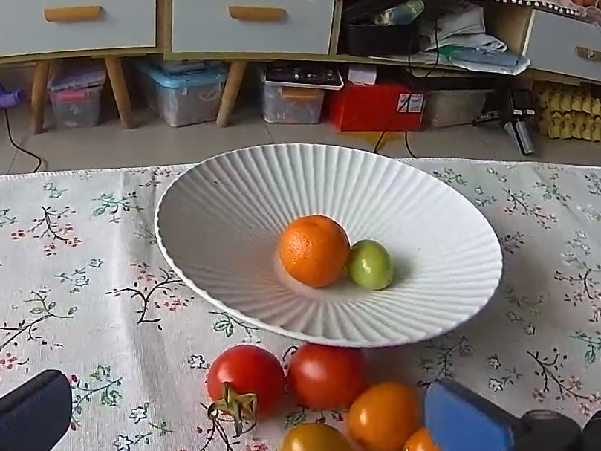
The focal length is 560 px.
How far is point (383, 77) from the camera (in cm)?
129.0
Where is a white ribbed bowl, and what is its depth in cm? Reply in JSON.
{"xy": [237, 205], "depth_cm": 36.7}
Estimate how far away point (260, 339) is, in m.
0.30
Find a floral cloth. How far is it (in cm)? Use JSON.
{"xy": [4, 293], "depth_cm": 31.7}
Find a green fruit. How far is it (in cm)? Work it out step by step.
Position in the image: (370, 264)
Edge pixels: (370, 240), (370, 290)
Apparent size = 290 − 240 = 50 px
Physical size ≈ 3.0 cm
Distance = focal length × physical size ÷ apparent size = 560 × 3.0 ÷ 50 = 33.6 cm
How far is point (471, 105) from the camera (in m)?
1.36
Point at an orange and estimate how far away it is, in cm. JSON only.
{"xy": [315, 249], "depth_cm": 31.3}
